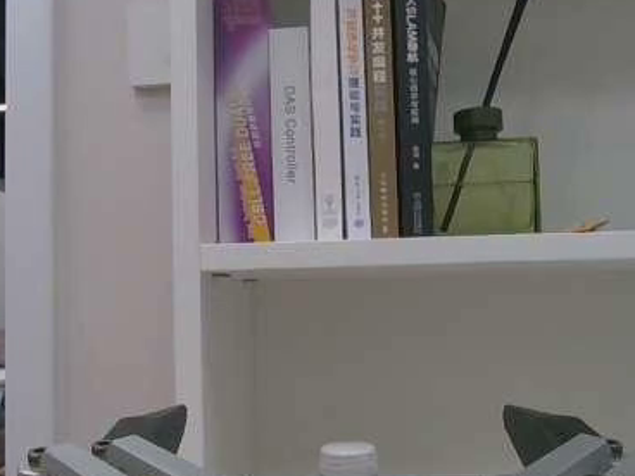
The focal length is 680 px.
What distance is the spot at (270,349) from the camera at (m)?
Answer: around 0.680 metres
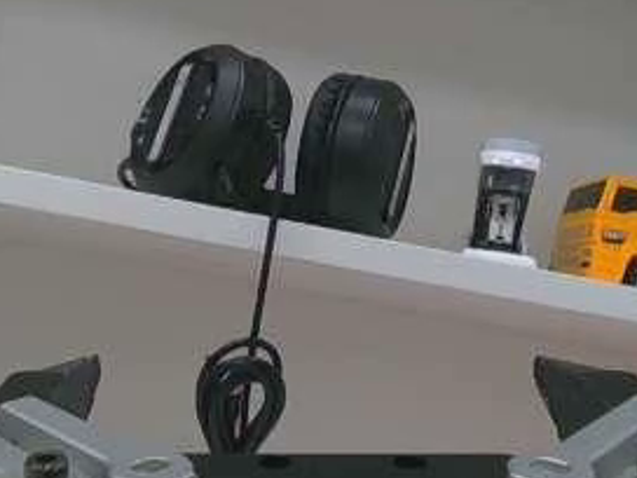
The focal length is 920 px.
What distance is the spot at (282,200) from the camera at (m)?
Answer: around 0.493 metres
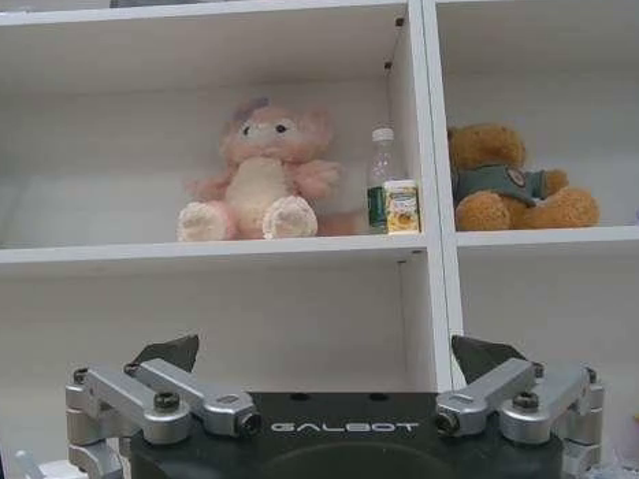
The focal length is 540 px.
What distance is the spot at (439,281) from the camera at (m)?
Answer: around 0.692 metres
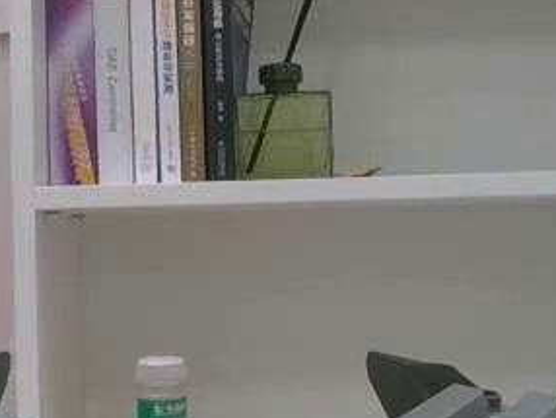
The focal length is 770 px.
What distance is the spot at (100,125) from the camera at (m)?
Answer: around 0.645 metres
